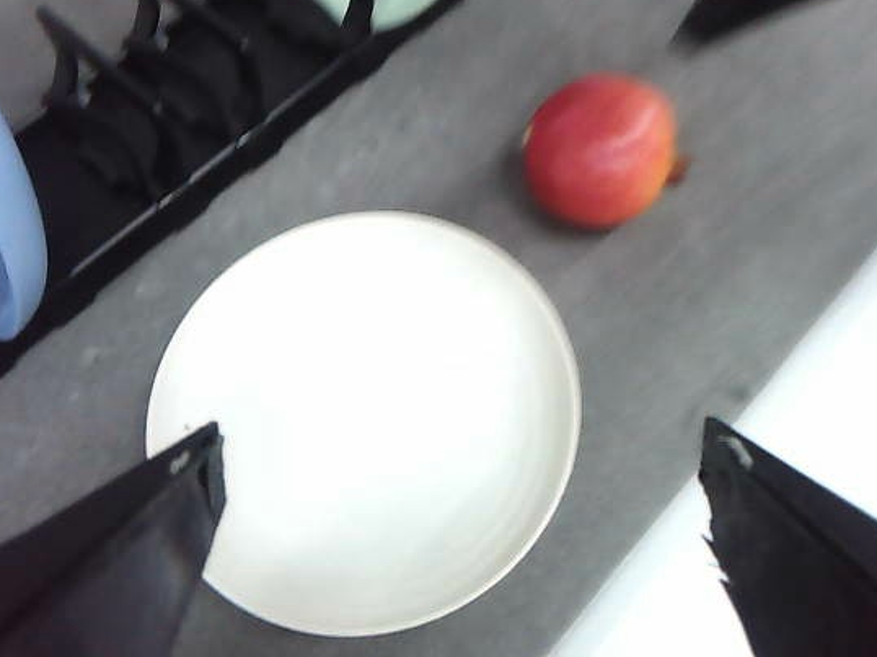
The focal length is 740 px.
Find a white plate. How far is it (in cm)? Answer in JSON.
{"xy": [380, 364], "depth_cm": 38.9}
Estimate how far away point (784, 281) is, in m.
0.418
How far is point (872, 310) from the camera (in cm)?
41.1
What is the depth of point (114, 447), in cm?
37.1
